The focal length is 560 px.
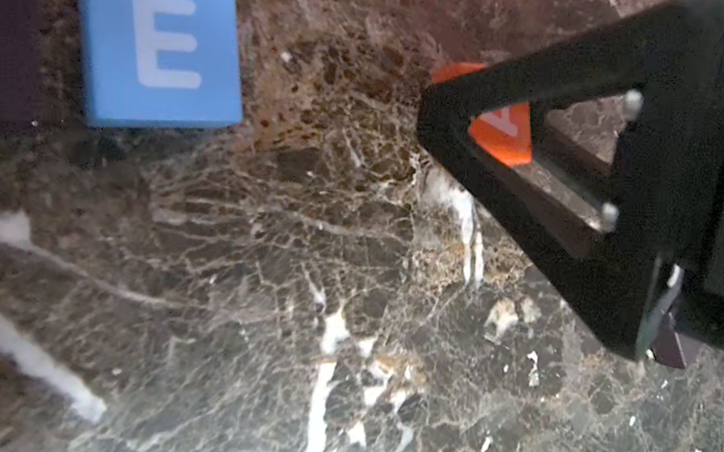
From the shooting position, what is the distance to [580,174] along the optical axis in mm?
176

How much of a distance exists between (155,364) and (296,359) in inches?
1.38

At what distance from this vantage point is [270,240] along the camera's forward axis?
150mm

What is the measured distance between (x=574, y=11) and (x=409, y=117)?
9.6 centimetres

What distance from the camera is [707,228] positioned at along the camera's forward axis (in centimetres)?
9.7

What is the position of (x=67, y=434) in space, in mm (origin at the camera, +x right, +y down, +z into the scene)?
(-60, 41, 129)

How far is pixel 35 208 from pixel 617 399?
0.726 ft

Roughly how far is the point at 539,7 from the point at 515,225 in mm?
108

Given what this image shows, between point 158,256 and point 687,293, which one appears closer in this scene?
point 687,293

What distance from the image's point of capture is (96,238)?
0.427 ft

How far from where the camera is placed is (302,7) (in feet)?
0.501

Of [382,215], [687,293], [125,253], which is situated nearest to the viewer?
[687,293]

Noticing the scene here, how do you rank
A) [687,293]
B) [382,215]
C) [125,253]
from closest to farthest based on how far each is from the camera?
1. [687,293]
2. [125,253]
3. [382,215]

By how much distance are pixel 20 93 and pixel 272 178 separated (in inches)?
2.26

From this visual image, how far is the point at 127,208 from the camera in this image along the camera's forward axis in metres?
0.133

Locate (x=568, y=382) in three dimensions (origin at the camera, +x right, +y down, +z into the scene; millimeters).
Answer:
(82, 57, 216)

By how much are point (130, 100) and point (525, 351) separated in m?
0.151

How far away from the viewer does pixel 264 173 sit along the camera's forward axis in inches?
5.88

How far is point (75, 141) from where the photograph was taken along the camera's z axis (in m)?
0.127

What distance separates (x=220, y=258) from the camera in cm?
14.4

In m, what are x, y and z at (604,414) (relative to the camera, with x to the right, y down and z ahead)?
(0.102, 0.074, 0.229)

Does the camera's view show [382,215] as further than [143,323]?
Yes
